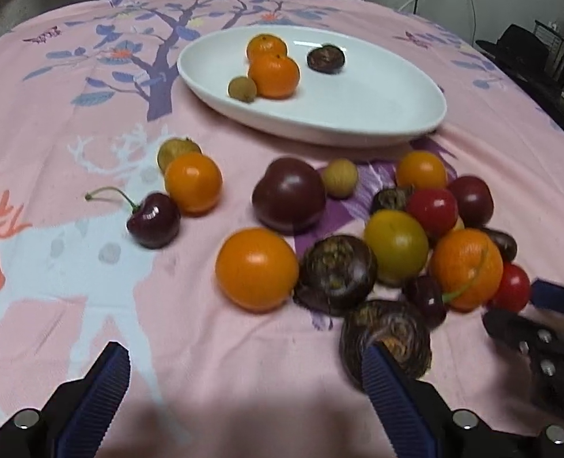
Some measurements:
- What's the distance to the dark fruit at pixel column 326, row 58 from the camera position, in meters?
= 0.351
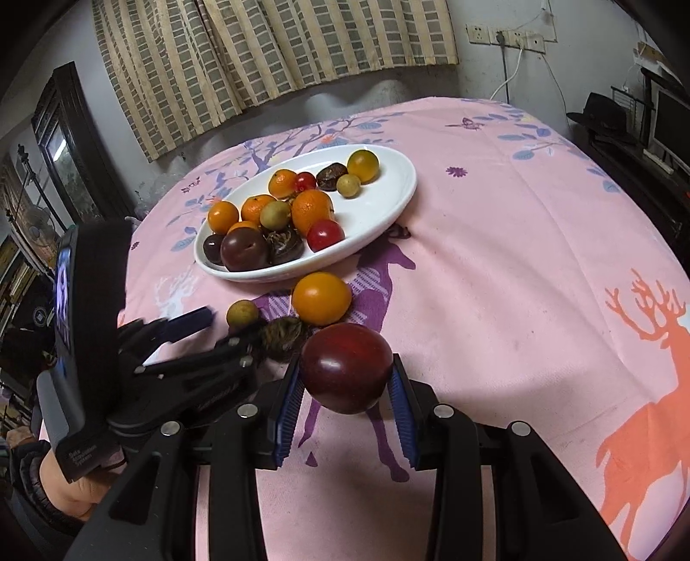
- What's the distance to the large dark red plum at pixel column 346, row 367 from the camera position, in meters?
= 0.098
